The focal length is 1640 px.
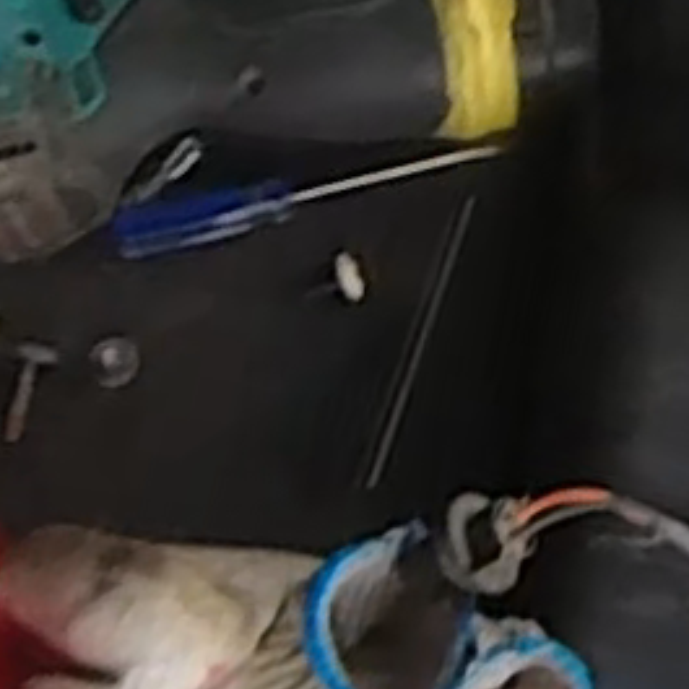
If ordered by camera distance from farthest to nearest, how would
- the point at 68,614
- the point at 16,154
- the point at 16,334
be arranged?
1. the point at 16,334
2. the point at 16,154
3. the point at 68,614

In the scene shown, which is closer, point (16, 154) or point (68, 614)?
point (68, 614)

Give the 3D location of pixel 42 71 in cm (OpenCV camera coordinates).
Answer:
(-8.3, -7.6, 46.2)

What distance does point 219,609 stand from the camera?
0.407 m

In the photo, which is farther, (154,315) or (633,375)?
(154,315)

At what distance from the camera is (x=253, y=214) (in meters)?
0.488

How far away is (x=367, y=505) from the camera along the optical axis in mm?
468

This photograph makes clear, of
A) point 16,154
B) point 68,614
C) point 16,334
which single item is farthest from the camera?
point 16,334

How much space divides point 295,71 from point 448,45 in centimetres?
4.5

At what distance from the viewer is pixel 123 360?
48.6 cm

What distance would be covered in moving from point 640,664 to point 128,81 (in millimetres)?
212

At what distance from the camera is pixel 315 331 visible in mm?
495

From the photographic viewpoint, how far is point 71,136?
45.1 centimetres

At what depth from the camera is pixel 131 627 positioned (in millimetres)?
398

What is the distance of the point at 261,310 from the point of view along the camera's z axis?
500 millimetres

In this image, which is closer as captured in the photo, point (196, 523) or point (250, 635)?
point (250, 635)

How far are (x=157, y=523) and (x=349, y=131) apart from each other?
0.415 ft

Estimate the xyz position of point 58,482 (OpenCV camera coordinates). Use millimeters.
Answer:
(-82, 40, 487)

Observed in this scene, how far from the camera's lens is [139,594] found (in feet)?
1.318

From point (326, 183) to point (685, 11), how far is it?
4.59 inches

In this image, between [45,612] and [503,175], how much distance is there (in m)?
0.186

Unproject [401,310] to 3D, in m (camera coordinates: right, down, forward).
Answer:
(0.017, -0.010, 0.488)
